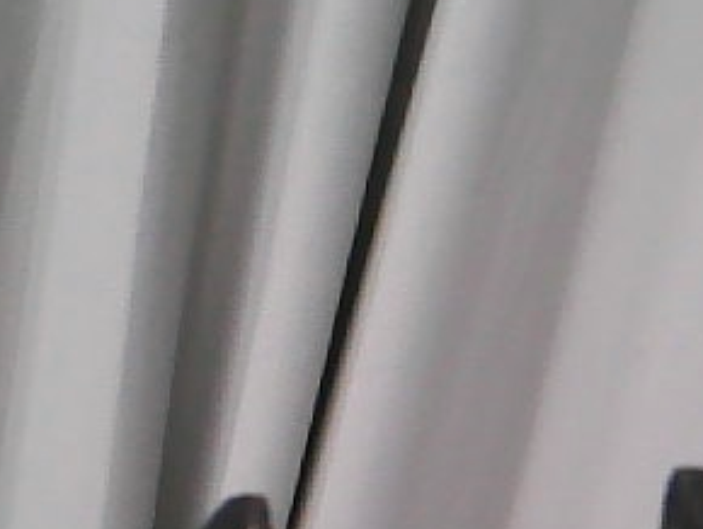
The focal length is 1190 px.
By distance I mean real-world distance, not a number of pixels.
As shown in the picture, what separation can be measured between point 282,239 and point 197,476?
14.5 centimetres

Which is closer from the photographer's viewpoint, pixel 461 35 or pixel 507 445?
pixel 461 35

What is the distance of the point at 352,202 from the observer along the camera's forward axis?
0.59m

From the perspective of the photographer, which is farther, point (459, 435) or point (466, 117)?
point (459, 435)

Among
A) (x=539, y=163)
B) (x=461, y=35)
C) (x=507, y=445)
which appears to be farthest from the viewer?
(x=507, y=445)

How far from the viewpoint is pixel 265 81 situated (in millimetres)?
611

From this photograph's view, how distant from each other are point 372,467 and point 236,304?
109 millimetres

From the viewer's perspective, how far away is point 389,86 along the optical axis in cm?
59.7

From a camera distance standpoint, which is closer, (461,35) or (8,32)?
(461,35)

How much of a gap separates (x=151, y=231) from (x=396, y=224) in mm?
117

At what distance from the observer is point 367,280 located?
59.8cm

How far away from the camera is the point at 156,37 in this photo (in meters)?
0.55

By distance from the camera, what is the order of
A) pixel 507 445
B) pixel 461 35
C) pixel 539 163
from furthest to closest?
pixel 507 445, pixel 539 163, pixel 461 35

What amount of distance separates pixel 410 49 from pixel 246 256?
0.443ft

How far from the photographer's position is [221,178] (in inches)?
24.20

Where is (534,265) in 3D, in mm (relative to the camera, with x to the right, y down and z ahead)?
(96, 1, 619)

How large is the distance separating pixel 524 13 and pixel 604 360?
0.622ft

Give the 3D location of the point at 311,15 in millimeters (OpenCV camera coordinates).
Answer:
(-19, -118, 567)

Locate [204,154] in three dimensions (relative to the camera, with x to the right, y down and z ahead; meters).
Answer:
(-0.072, -0.055, 0.598)

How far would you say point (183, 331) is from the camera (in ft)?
2.04

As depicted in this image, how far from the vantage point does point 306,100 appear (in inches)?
22.30

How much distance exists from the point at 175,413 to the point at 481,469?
0.17m

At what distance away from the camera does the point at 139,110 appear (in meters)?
0.56
